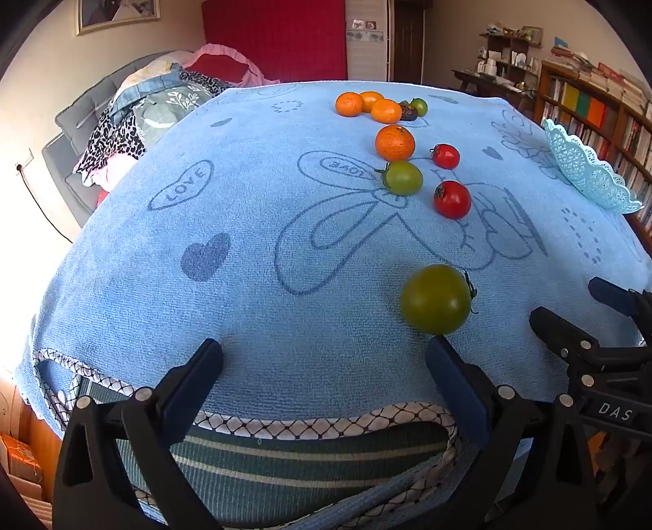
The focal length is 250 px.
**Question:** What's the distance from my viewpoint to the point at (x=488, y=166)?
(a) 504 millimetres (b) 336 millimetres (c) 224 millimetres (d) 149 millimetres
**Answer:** (c)

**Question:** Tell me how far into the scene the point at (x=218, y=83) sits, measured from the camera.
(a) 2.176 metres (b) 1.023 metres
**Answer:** (b)

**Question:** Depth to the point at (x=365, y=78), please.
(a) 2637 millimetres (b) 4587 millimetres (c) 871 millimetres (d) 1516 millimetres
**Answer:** (a)

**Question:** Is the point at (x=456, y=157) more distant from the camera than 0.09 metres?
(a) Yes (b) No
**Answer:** (a)

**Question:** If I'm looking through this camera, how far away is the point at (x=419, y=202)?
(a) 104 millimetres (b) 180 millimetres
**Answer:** (b)

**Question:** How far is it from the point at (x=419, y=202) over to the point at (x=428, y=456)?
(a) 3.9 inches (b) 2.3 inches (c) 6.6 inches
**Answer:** (c)

